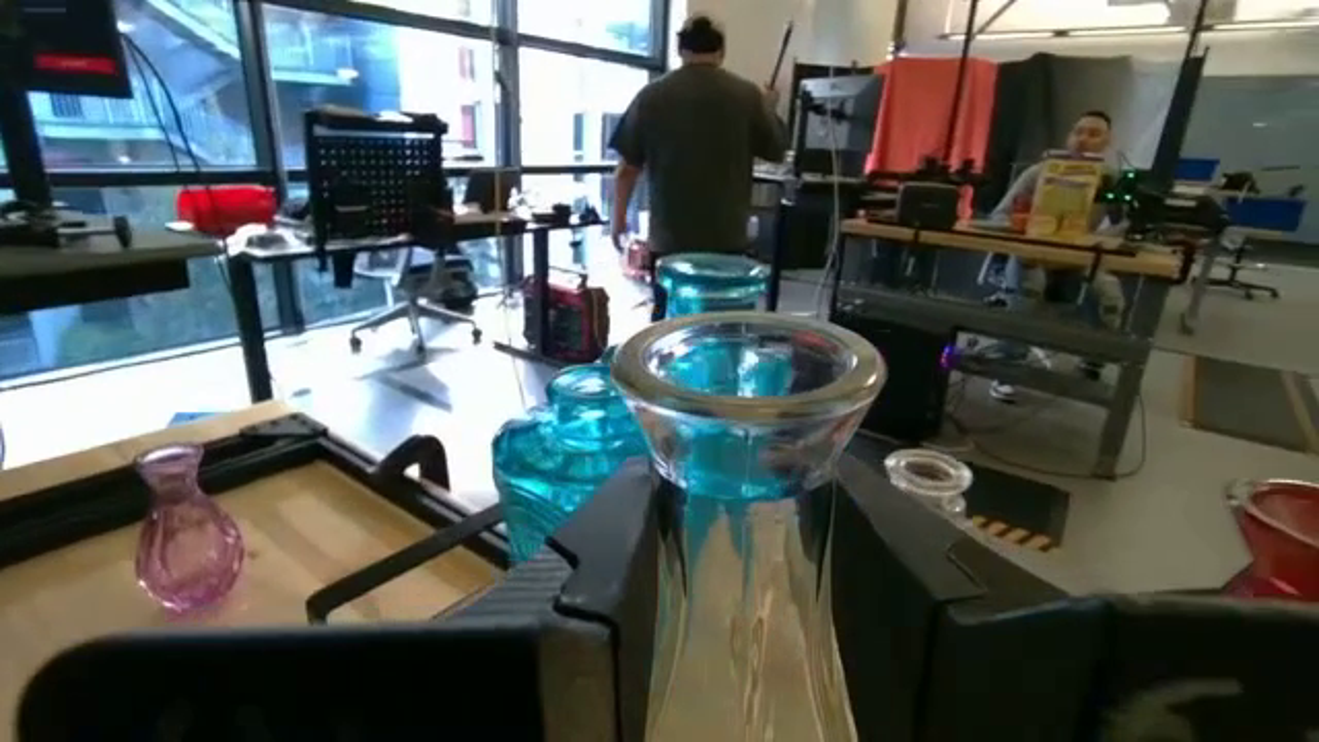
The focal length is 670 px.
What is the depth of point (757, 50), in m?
4.42
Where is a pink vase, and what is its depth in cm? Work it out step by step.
Pixel: (190, 545)
Edge pixels: (189, 446), (189, 611)
Size in the image = 611 − 446 = 165 px
Actual size ≈ 11.2 cm
Distance = focal length × actual size ÷ size in the image = 670 × 11.2 ÷ 165 = 45.5 cm
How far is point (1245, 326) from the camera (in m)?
4.58
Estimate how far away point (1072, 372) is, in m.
2.85
